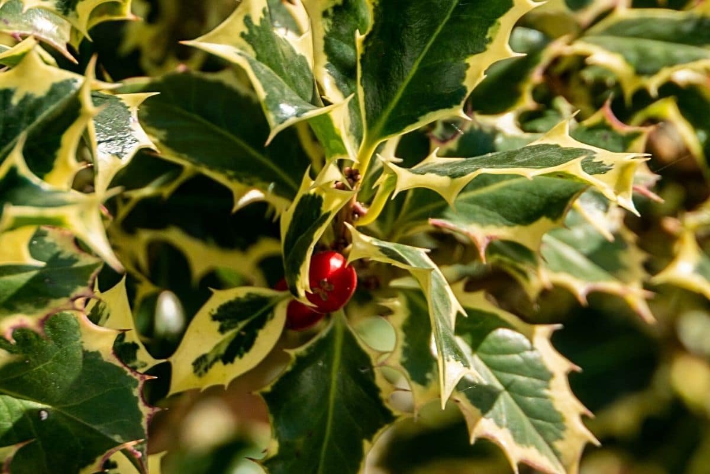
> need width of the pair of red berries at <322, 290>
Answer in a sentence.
Edge to edge, the pair of red berries at <322, 290> spans 0.012 metres.
